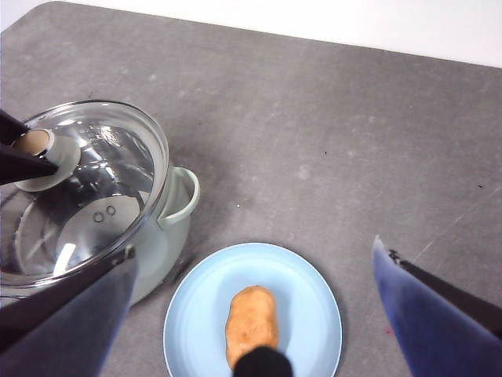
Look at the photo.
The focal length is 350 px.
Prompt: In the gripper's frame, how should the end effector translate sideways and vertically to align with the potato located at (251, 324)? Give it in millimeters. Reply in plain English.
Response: It's 6 mm left and 195 mm down in the gripper's frame.

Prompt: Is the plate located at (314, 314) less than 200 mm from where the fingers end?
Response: No

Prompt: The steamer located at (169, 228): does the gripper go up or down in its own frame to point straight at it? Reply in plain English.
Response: It's down in the gripper's frame.

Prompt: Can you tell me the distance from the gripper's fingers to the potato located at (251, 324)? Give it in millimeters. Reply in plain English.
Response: 264 mm, roughly.

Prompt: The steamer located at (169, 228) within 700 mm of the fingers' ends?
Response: Yes

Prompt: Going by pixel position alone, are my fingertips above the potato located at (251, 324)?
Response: Yes.

